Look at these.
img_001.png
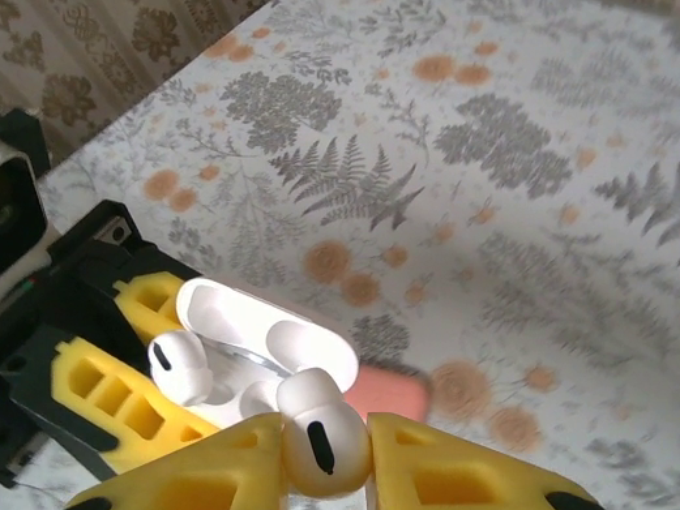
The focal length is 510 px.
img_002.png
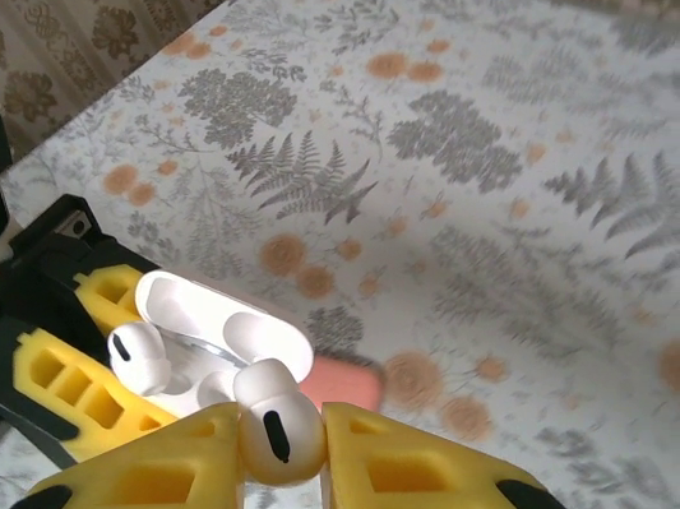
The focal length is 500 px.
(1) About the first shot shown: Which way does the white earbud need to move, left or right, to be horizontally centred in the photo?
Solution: Right
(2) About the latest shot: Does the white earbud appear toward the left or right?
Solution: Left
